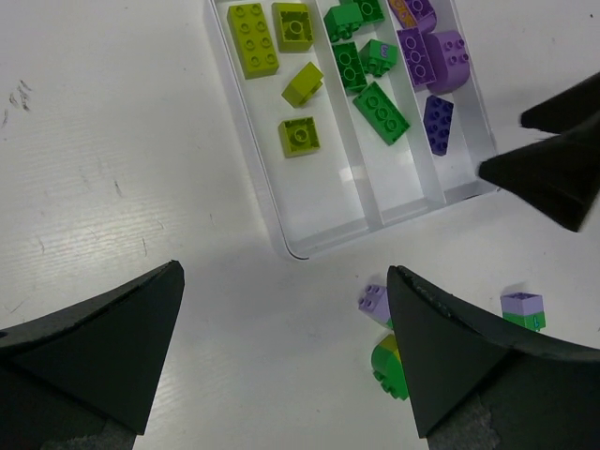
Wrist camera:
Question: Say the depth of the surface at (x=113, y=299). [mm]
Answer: around 102 mm

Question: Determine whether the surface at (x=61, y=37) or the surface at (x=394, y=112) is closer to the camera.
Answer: the surface at (x=61, y=37)

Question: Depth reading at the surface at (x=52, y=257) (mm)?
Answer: around 307 mm

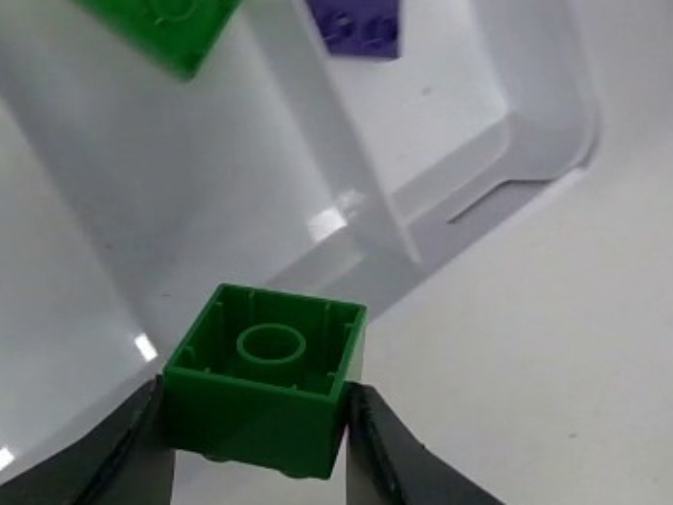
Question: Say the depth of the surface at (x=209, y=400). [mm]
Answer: around 133 mm

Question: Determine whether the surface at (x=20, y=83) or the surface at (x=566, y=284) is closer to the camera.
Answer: the surface at (x=20, y=83)

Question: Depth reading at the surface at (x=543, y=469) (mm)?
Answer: around 323 mm

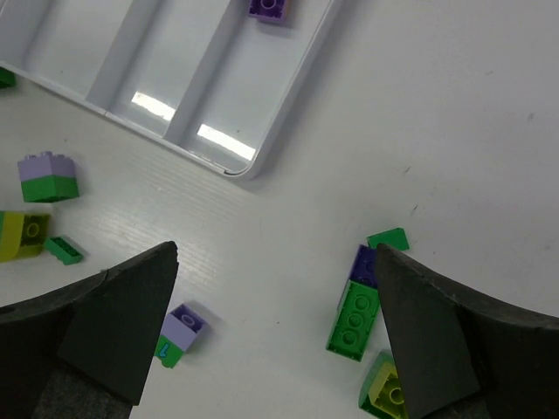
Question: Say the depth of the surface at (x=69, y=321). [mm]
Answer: around 77 mm

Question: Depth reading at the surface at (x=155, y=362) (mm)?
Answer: around 328 mm

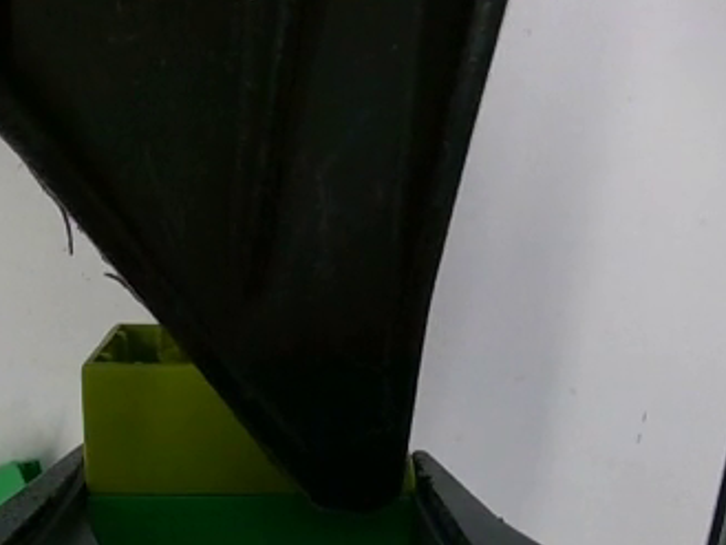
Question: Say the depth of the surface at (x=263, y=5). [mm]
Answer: around 98 mm

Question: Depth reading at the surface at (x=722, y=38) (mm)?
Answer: around 349 mm

